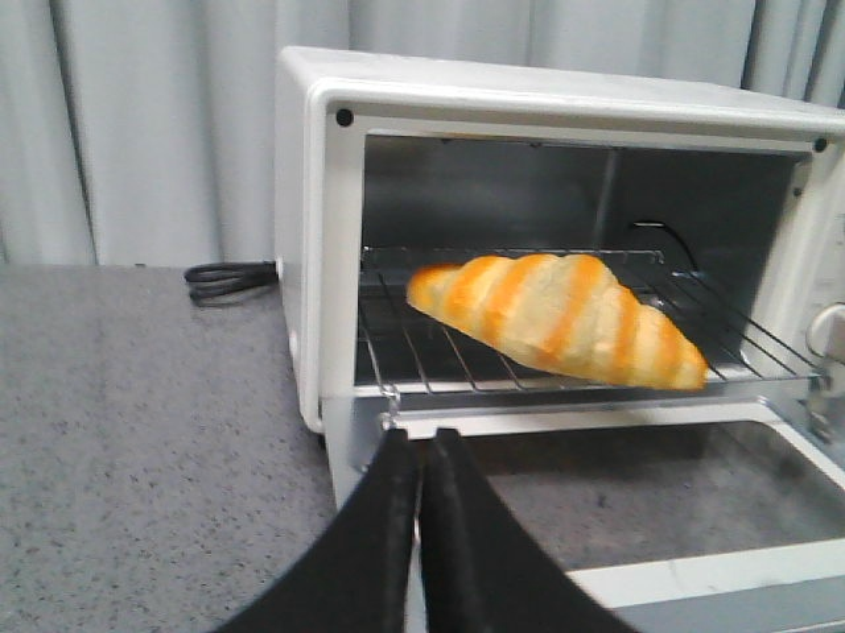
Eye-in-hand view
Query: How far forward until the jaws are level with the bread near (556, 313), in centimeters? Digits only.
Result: 18.4
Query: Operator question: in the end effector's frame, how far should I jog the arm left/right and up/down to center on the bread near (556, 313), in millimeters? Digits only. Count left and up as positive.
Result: [-66, -45]
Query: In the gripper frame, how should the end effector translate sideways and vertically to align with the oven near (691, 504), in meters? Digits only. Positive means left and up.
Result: [-0.147, -0.159]
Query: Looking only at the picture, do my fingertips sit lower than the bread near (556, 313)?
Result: yes
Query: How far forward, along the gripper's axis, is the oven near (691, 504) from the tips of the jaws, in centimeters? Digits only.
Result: 19.0
